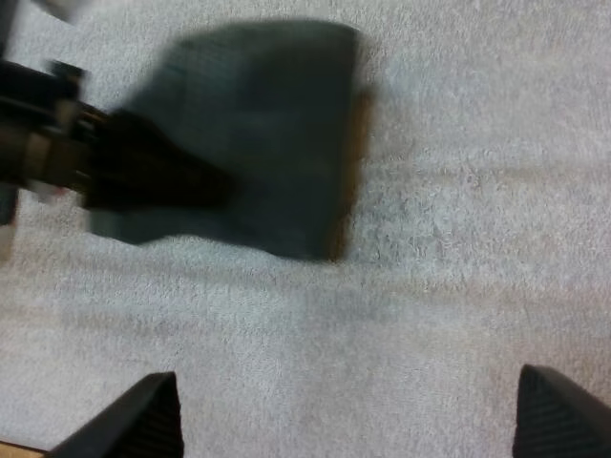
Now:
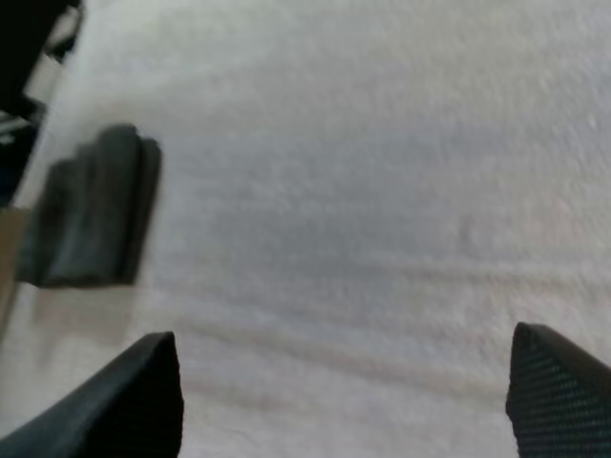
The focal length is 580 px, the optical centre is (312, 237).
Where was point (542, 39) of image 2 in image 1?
out of view
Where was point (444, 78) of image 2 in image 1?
out of view
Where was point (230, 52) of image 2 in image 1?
out of view
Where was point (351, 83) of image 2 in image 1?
out of view
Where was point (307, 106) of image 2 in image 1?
out of view
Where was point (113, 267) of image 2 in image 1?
out of view
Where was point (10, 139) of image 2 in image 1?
out of view
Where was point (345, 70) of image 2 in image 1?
out of view
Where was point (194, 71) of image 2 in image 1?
out of view
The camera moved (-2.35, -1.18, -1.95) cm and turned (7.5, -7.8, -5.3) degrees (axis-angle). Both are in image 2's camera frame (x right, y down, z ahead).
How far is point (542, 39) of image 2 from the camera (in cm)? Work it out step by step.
Same point in image 1: out of view, so can't triangulate
Depth by eye ≈ 42.8 cm
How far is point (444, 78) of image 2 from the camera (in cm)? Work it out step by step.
Same point in image 1: out of view, so can't triangulate
Depth by eye ≈ 46.4 cm
